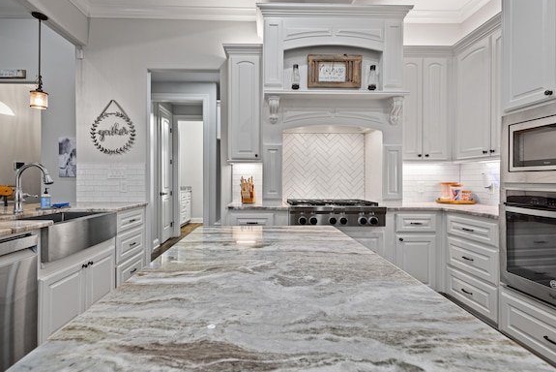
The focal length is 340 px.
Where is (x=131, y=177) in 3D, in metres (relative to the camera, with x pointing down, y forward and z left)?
(-0.09, 3.84, 1.69)

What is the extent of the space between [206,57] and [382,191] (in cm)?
248

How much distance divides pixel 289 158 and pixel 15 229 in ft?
8.85

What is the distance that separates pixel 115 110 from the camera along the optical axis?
382cm

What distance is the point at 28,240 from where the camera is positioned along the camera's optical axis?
6.16 feet

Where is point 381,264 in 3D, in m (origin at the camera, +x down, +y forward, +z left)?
(0.24, 1.03, -0.31)

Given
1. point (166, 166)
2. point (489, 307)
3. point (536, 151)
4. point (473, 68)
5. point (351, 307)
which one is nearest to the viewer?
point (351, 307)

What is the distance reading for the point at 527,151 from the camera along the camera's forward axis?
218 centimetres

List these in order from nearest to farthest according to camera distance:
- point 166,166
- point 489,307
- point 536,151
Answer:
point 536,151 → point 489,307 → point 166,166

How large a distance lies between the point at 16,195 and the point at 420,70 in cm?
394

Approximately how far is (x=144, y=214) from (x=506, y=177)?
3447 millimetres

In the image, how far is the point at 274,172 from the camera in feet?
11.7

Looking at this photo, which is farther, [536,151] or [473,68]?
[473,68]

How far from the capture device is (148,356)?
0.50 metres

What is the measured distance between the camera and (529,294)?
2.12 meters

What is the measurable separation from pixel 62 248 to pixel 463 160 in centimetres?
362

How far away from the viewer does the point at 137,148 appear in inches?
151

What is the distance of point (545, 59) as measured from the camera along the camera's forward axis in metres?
2.05

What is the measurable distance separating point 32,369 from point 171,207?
6187mm

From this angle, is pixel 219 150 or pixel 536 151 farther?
pixel 219 150

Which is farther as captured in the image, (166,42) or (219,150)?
(219,150)

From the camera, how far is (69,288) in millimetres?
2275

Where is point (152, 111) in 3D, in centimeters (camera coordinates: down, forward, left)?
(-117, 529, 199)
